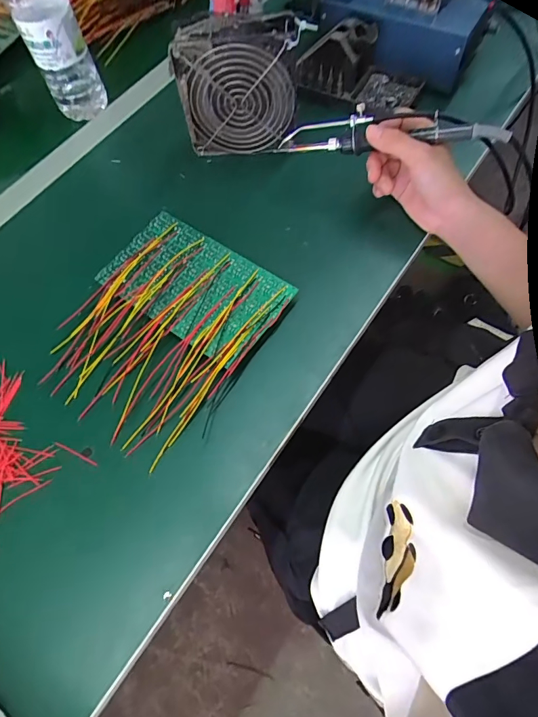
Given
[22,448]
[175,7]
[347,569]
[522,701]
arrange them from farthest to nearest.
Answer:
[175,7] → [347,569] → [22,448] → [522,701]

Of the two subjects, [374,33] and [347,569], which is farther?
[374,33]

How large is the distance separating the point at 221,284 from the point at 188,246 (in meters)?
0.057

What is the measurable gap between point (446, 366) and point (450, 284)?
2.346 ft

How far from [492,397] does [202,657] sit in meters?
0.942

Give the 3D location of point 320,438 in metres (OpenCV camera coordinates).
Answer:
(0.061, 0.095, 0.497)

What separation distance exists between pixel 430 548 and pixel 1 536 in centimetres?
32.0

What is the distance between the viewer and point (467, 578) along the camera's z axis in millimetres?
196

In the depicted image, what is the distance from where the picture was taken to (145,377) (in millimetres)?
378

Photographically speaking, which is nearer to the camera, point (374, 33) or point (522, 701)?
point (522, 701)

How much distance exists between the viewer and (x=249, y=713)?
85.9 cm

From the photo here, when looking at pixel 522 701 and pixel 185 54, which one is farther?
pixel 185 54

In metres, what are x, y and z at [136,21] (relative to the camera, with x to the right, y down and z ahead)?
(-0.195, -0.496, 0.617)

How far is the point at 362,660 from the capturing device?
16.09 inches

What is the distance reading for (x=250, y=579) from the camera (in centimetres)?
99.5

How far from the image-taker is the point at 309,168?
1.424 feet

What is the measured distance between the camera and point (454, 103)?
519 millimetres

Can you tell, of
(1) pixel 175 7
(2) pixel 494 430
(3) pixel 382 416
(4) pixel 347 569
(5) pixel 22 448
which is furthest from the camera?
(1) pixel 175 7

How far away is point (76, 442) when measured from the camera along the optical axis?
361 mm

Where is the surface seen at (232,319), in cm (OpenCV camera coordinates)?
(-3.4, -3.6, 38.5)

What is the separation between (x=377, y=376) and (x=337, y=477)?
0.402 ft

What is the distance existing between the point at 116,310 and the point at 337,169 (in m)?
0.262

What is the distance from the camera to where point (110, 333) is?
394 millimetres
